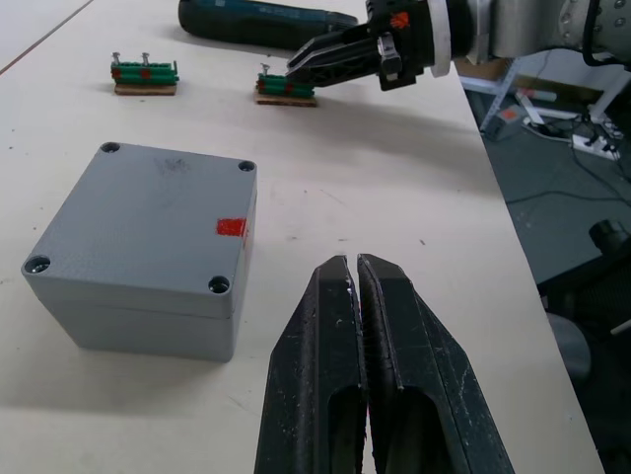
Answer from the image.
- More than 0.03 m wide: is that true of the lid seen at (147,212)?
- yes
